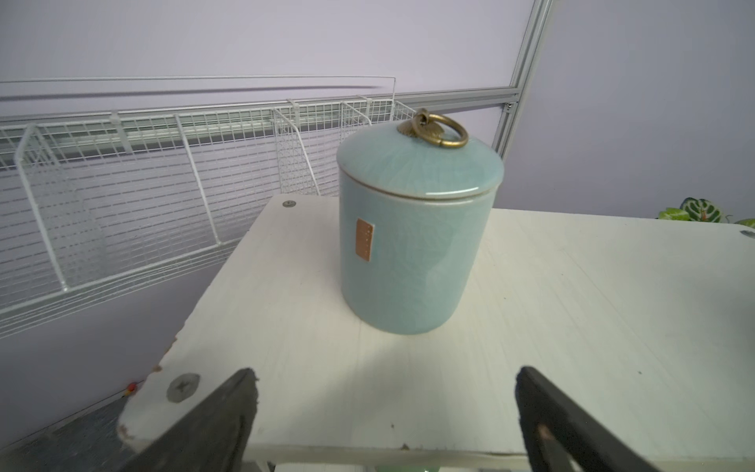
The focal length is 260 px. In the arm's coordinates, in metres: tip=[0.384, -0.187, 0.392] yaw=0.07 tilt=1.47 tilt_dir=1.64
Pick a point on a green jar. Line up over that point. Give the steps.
Green jar: pixel (418, 187)
Spot straight below the gripper: (377, 423)
Offset right in the image ≈ 0.011 m
Offset up in the image ≈ 0.041 m
Image right, in the arm's axes = (cos(yaw), sin(yaw)) = (cos(0.07), sin(0.07)) = (0.998, 0.070)
Image up, in the arm's axes = (-sin(yaw), cos(yaw)) = (-0.070, 0.998)
Move = offset right × image right + offset up × image up = 0.011 × (0.998, 0.070) + 0.041 × (-0.070, 0.998) = (0.008, 0.042) m
Target = tip + move = (0.384, -0.187) + (0.008, 0.042) = (0.392, -0.145) m
Length of the move = √(0.008² + 0.042²) = 0.043 m
Lined up already (within 0.02 m)? 0.043 ≥ 0.02, so no
